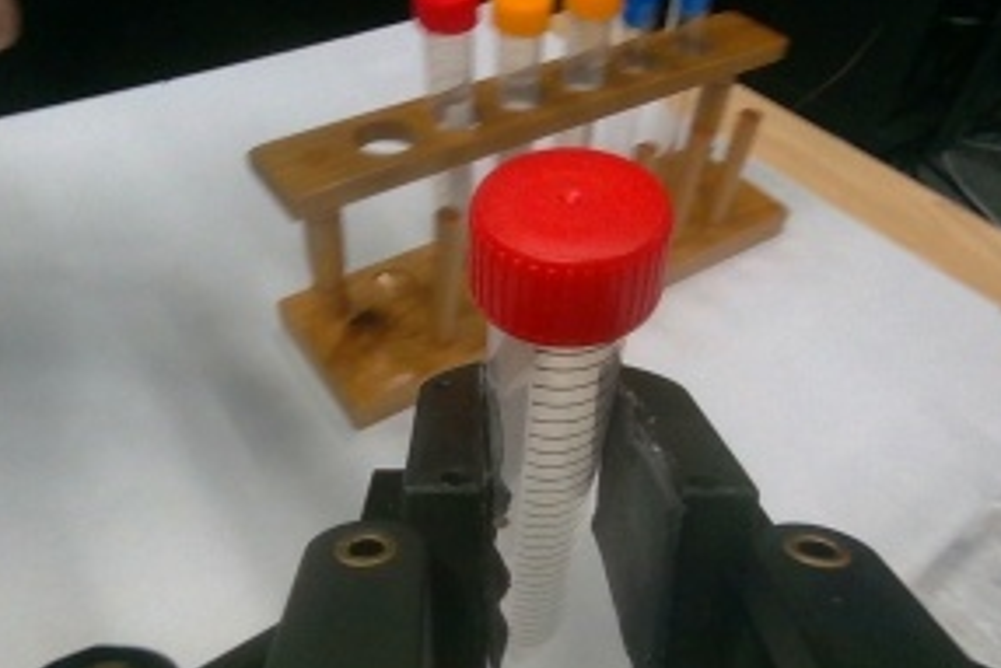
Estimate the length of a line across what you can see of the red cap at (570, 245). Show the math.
Real size ≈ 1.8 cm
Opposite edges: (570, 148), (570, 344)
Apparent size = 344 − 148 = 196 px
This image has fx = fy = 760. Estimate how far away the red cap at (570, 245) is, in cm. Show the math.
Distance = focal length × real size / apparent size = 760 × 1.8 / 196 = 7.0 cm
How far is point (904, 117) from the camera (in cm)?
149.7
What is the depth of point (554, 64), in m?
0.310
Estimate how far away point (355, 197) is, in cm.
25.1
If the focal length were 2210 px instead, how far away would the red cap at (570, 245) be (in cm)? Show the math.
Distance = focal length × real size / apparent size = 2210 × 1.8 / 196 = 20.3 cm
